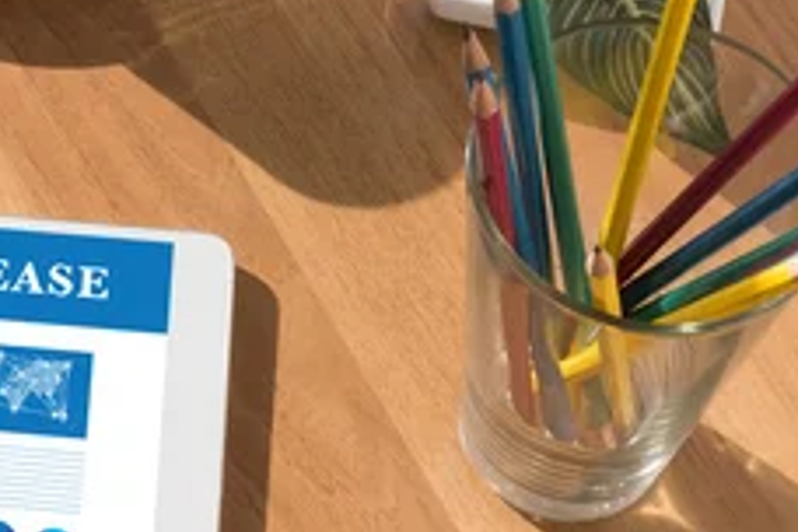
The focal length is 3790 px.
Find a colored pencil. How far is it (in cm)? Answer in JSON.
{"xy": [656, 85], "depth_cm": 98.9}
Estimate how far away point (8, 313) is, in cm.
112.7
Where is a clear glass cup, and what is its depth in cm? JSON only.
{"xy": [589, 358], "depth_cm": 102.7}
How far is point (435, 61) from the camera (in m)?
1.164
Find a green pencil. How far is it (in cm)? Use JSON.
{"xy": [554, 134], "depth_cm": 98.9}
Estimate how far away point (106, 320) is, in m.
1.125
